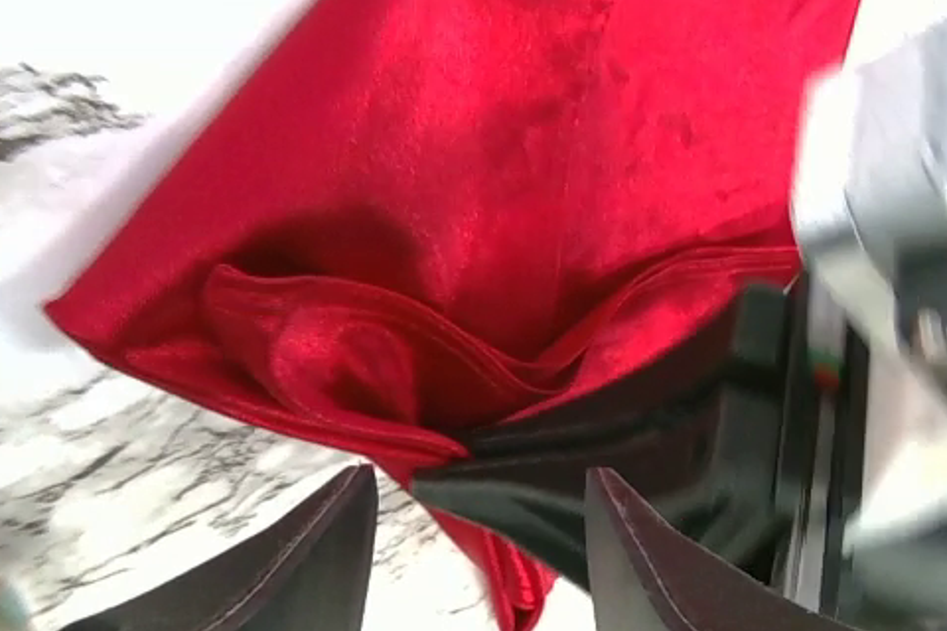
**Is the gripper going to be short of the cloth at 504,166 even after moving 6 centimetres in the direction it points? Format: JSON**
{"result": true}

